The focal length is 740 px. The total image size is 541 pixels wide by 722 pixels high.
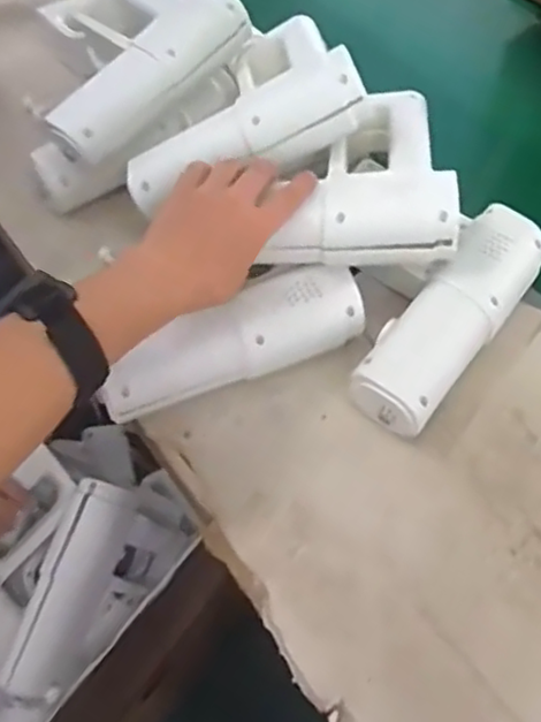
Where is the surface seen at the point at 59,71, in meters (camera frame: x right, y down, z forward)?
(-0.244, -0.333, 0.824)

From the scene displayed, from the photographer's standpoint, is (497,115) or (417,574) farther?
(497,115)

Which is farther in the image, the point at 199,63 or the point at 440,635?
the point at 199,63

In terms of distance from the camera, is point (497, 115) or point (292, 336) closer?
point (292, 336)

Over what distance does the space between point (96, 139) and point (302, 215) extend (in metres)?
0.206

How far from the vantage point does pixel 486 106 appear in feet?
3.233

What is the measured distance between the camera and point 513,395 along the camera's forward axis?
1.902ft

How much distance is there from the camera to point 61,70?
2.709 feet

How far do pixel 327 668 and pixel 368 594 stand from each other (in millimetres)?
52

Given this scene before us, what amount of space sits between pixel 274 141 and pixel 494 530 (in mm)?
334

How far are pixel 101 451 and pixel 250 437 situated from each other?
0.606m

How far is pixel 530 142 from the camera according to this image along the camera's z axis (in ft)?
3.213

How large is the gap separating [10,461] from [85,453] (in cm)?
72.2

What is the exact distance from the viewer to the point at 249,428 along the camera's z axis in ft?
1.904

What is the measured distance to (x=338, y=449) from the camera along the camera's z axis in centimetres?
56.6

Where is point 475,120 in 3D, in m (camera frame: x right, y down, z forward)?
(0.290, -0.339, 0.995)

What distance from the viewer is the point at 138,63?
2.072 ft

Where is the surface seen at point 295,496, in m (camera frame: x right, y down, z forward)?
(0.018, 0.096, 0.547)

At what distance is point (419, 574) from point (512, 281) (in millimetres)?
236

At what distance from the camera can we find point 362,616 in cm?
50.2

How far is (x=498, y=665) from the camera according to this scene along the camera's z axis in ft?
1.589

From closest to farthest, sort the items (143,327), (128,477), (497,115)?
(143,327), (497,115), (128,477)

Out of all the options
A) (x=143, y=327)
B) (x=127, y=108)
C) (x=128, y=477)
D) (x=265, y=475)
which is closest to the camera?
(x=143, y=327)
